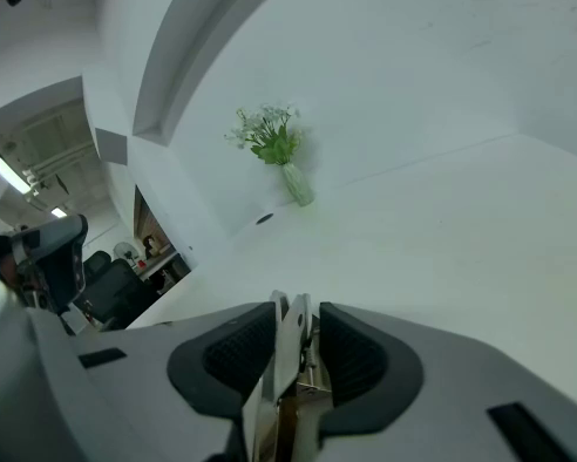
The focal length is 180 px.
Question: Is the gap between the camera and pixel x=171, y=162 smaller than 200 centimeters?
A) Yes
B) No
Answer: A) Yes

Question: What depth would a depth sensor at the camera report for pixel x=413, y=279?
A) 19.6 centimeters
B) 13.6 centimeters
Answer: B) 13.6 centimeters

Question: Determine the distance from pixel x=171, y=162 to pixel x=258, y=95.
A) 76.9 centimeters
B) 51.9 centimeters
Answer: A) 76.9 centimeters

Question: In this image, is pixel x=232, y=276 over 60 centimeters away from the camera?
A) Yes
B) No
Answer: B) No

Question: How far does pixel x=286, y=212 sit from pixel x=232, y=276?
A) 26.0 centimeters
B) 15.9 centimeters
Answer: A) 26.0 centimeters

